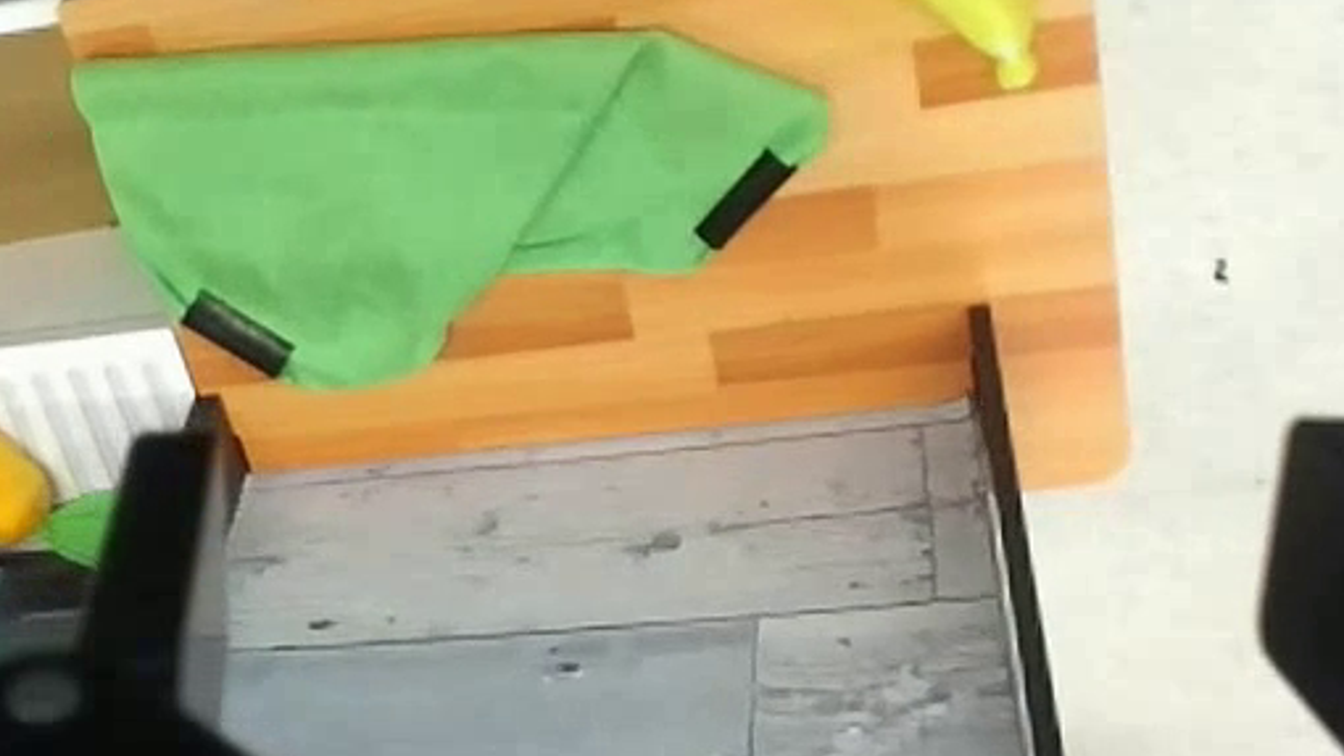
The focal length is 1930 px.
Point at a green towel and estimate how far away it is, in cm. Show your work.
Position in the image: (407, 185)
Endpoints: (121, 231), (775, 188)
Apparent span = √((775 - 121)² + (231 - 188)²) = 655 px
Actual span ≈ 26.6 cm
Depth = focal length · actual span / apparent span = 1930 · 26.6 / 655 = 78.4 cm
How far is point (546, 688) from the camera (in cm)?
71.5
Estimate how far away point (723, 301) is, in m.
0.791
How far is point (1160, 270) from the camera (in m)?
1.412
